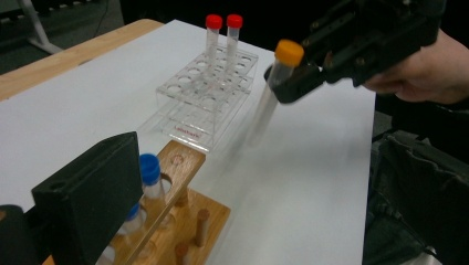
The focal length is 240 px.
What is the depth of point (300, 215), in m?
0.27
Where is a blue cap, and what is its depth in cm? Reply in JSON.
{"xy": [150, 171], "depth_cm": 14.8}
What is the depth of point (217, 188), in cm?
28.4
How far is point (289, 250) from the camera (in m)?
0.24
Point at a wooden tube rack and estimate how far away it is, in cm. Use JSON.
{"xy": [168, 232], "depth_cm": 22.6}
